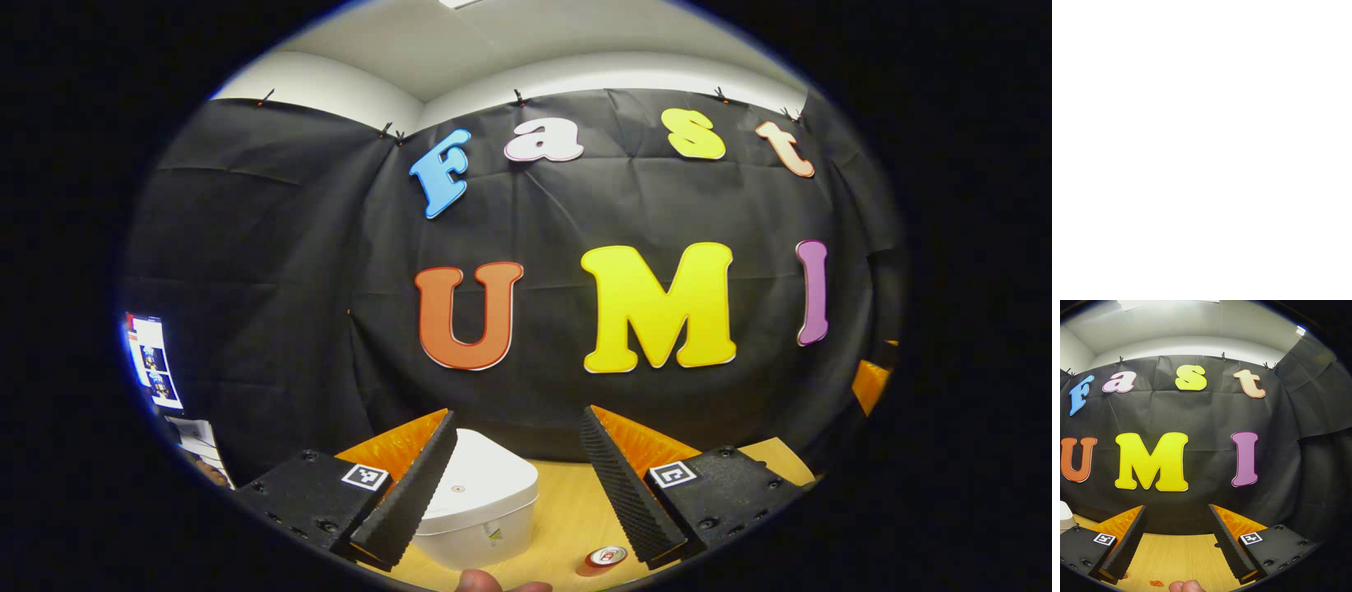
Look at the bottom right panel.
Q1. Compute the depth of the surface at <1173, 446> in camera coordinates.
A: 0.828 metres
B: 0.570 metres
A1. B

Q2. Compute the depth of the surface at <1245, 374> in camera coordinates.
A: 0.167 metres
B: 0.076 metres
C: 0.796 metres
D: 0.365 metres
A2. C

Q3. Compute the depth of the surface at <1177, 366> in camera coordinates.
A: 0.446 metres
B: 1.180 metres
C: 0.725 metres
D: 0.274 metres
A3. C

